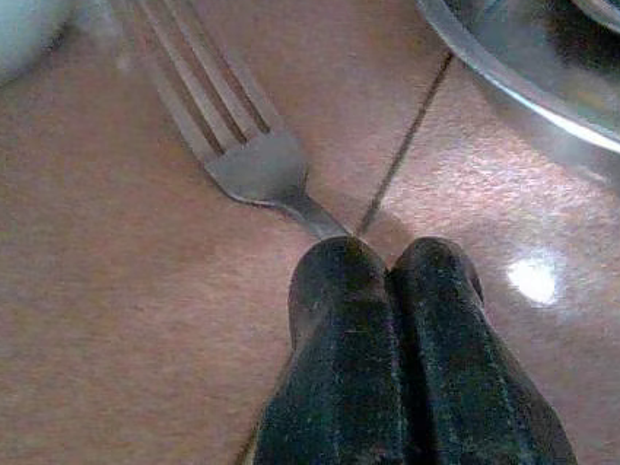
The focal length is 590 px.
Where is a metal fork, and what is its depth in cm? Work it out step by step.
Pixel: (235, 133)
Edge pixels: (189, 145), (263, 93)
Size in the image = √((263 − 189)² + (145 − 93)²) = 90 px
Real size ≈ 2.3 cm
Distance = focal length × real size / size in the image = 590 × 2.3 / 90 = 15.1 cm
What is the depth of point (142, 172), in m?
0.13
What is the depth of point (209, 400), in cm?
10.1
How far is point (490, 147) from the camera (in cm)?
13.2
